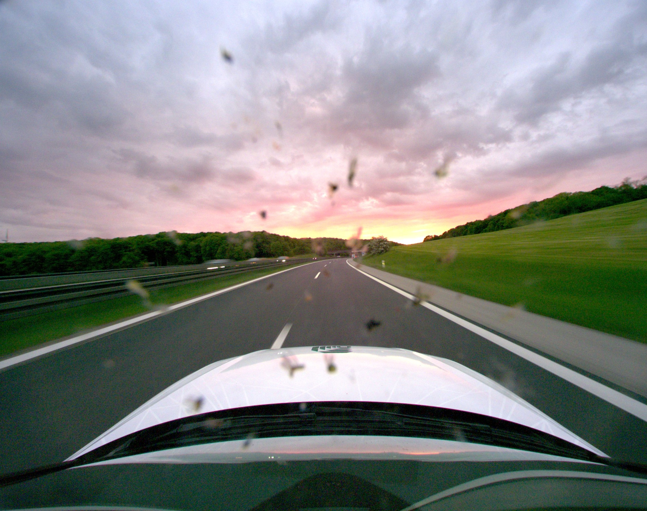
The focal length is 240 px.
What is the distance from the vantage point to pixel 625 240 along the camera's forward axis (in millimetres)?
17635

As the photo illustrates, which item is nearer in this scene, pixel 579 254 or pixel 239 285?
pixel 239 285

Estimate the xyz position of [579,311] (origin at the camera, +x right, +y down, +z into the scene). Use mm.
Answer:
(5551, 1240, 5339)

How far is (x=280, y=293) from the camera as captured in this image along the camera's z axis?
32.5 ft

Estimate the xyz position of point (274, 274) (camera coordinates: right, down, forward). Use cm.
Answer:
(-432, 166, 1968)

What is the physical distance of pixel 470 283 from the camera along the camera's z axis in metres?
9.64

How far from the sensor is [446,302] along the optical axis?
24.6 feet

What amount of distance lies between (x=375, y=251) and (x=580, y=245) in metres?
41.5

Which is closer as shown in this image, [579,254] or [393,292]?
[393,292]

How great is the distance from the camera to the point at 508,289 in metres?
7.93

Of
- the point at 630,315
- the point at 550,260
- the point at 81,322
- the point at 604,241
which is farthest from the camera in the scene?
the point at 604,241

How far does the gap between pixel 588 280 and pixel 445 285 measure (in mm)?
4410

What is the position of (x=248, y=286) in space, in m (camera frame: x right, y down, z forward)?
(-3.97, 1.61, 12.08)

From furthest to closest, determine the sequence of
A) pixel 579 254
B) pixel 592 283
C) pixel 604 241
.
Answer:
pixel 604 241 > pixel 579 254 > pixel 592 283

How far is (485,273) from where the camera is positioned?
12063mm

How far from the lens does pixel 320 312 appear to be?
643 cm

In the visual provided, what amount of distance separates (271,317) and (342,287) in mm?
5771

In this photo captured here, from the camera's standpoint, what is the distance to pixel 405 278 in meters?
15.1

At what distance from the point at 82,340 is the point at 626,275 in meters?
13.5

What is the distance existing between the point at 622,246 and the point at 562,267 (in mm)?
9179

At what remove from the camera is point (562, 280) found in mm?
7992

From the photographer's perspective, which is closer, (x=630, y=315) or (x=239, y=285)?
(x=630, y=315)

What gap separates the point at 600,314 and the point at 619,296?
1.58 meters
